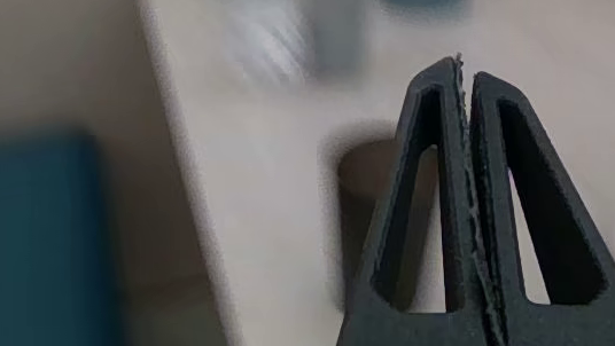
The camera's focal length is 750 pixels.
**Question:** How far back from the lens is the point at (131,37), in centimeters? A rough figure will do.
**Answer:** 130 cm.

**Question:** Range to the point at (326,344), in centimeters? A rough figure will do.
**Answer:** 48 cm.

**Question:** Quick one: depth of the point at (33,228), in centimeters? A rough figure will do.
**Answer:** 106 cm.

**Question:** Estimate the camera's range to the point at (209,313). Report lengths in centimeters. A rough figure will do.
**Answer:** 163 cm.

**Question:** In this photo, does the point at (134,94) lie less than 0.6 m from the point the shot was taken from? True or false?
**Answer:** False.

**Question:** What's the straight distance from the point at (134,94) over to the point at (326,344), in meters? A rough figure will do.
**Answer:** 0.96 m.

